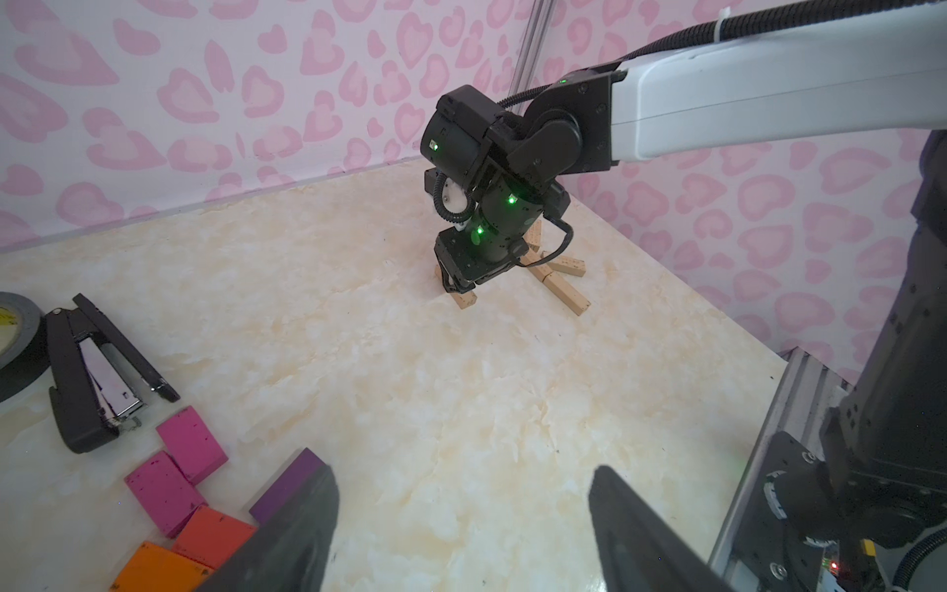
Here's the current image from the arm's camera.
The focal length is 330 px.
- Pushing it away from the image centre, which direction does the black stapler go: left or right?
- left
- Which side of the purple block near (287, 473) would I tap, right or left as seen in the image, to move it farther from the black stapler?
- left
- If you convert top-origin pixel y to y-up coordinates using y' = height - y, which has the smaller y', the purple block near (287, 473) or the black stapler?
- the purple block
